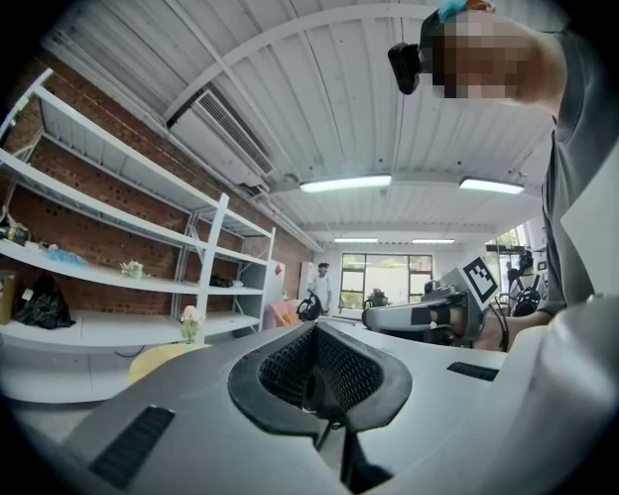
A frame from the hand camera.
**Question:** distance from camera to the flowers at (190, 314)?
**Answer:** Roughly 56.1 cm from the viewpoint.

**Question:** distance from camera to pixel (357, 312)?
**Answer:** Roughly 514.1 cm from the viewpoint.

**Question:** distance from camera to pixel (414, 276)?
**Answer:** Roughly 486.6 cm from the viewpoint.

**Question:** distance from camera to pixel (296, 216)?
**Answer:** Roughly 394.6 cm from the viewpoint.

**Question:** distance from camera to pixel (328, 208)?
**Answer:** Roughly 336.7 cm from the viewpoint.

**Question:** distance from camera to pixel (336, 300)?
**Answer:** Roughly 550.6 cm from the viewpoint.

